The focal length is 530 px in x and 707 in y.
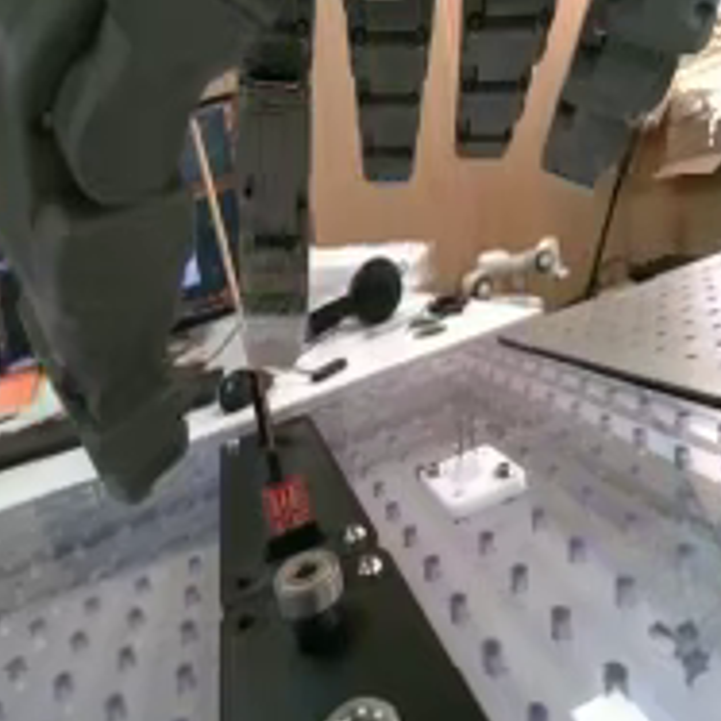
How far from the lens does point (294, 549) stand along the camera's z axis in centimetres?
23.2

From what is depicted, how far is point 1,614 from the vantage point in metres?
0.261

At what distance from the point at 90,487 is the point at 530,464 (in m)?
0.327

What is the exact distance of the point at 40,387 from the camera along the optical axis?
40.99 inches

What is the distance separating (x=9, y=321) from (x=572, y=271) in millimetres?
2776

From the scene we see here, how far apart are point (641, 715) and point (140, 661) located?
0.172 metres

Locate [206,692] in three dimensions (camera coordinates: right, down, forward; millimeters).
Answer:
(-53, 85, 179)

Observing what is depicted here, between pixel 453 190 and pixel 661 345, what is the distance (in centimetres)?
245.8

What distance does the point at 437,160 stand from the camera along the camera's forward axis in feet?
8.761

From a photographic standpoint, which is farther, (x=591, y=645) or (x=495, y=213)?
(x=495, y=213)

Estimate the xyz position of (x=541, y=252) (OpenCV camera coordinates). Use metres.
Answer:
(0.917, -0.413, 2.687)

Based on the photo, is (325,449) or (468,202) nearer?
(325,449)

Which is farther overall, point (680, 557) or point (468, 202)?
point (468, 202)

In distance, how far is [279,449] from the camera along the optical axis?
0.349 meters

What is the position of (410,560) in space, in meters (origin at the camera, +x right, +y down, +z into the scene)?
(0.020, 0.061, 0.214)

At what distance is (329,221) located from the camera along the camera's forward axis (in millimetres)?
2512

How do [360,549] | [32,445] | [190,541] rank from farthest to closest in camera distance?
[32,445] > [190,541] > [360,549]

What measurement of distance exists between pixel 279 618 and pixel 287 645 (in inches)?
0.59

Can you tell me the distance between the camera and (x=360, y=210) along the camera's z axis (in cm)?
255.6

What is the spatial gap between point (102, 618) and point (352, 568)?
0.121 m

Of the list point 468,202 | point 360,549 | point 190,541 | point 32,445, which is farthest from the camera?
point 468,202

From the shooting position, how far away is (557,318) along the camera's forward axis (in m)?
0.495

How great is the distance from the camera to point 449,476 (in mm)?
254
